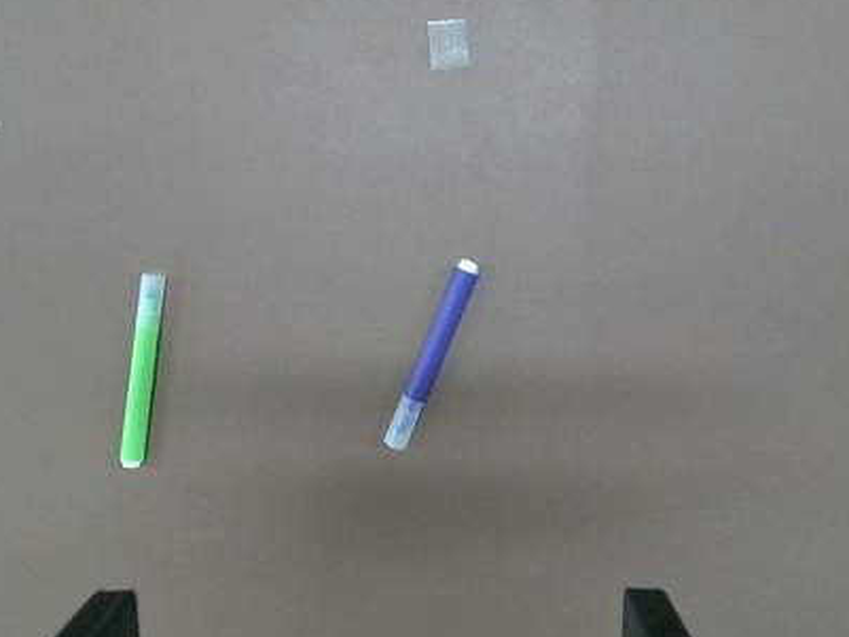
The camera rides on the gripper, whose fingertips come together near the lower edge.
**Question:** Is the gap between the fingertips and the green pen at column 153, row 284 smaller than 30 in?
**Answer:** Yes

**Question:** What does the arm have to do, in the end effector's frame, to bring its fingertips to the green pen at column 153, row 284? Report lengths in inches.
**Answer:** Left by 6.9 in / up by 1.5 in / forward by 14.9 in

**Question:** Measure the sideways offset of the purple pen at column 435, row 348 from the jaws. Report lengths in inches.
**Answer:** Right by 0.4 in

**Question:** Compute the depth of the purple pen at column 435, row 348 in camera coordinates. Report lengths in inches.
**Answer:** 20.8 in

